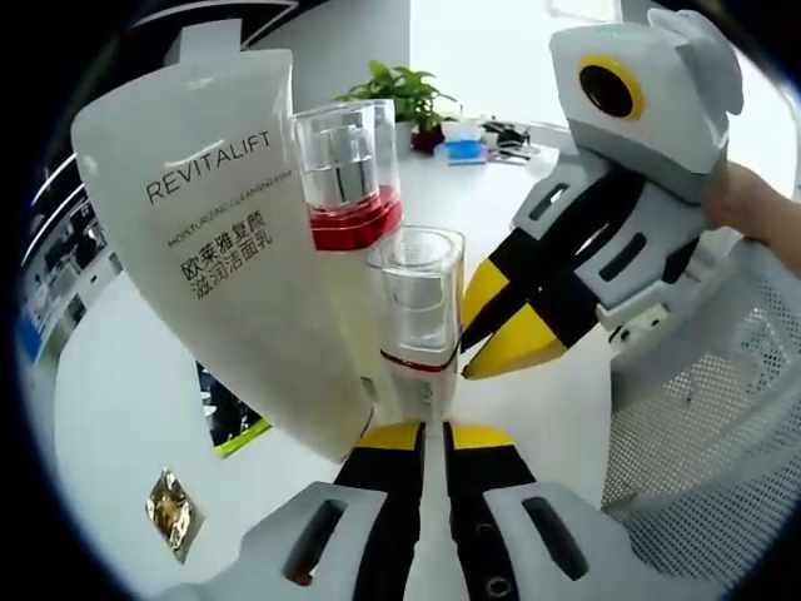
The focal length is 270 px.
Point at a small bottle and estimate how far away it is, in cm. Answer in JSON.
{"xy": [418, 263], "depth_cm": 7.8}
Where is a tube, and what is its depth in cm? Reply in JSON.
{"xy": [248, 322], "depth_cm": 5.3}
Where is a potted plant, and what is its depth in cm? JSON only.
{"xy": [402, 84], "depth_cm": 63.9}
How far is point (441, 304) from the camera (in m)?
0.080
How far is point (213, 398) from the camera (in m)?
0.158
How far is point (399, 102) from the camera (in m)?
0.630
